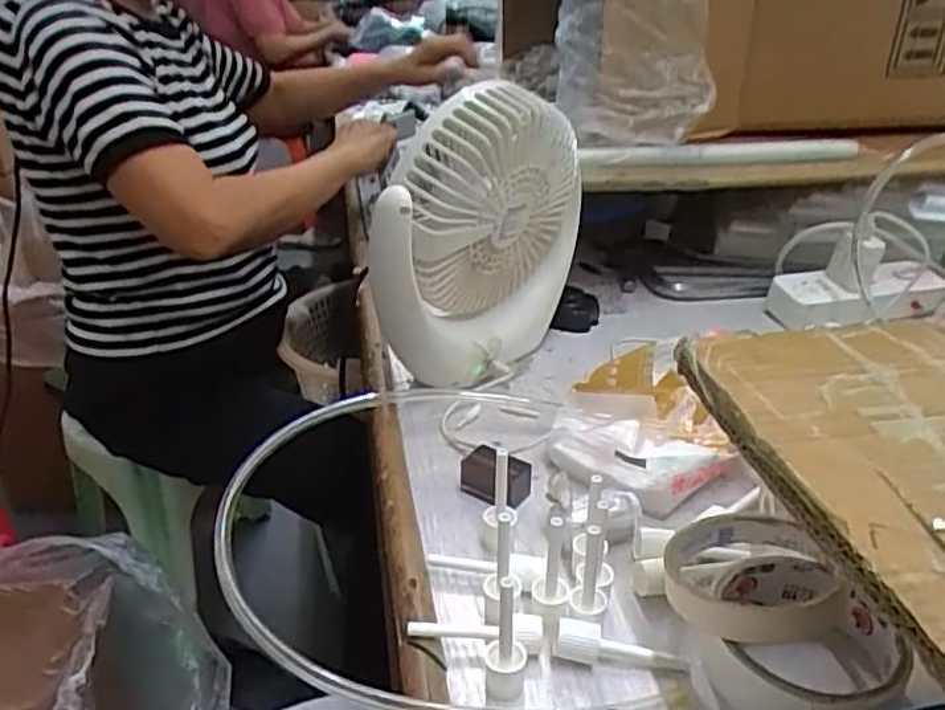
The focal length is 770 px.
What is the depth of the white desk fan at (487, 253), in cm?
57.7
